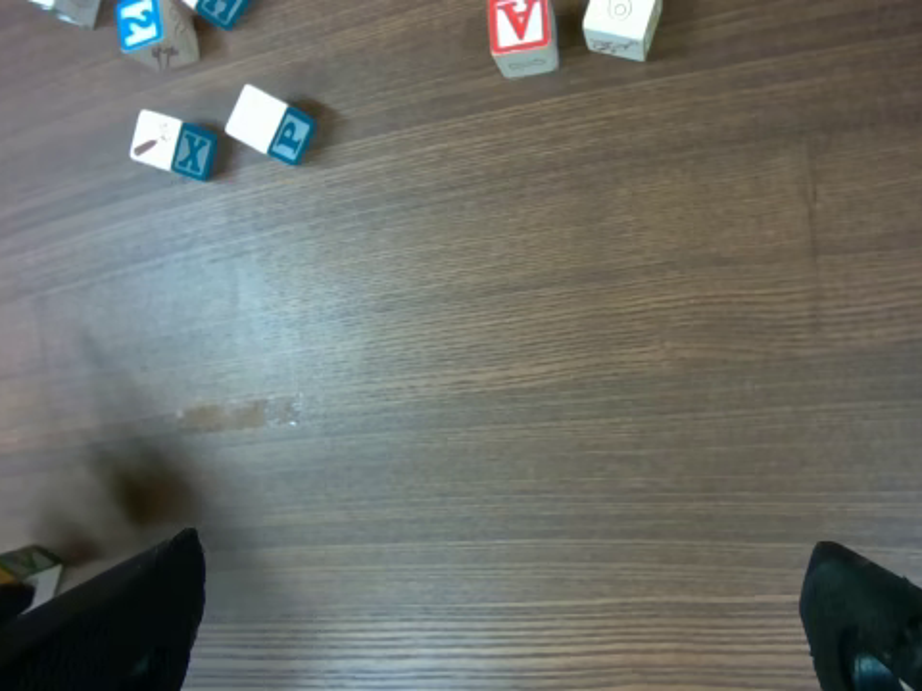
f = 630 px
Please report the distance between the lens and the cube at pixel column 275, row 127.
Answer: 33.9 cm
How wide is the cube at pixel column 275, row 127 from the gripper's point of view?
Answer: 2.9 cm
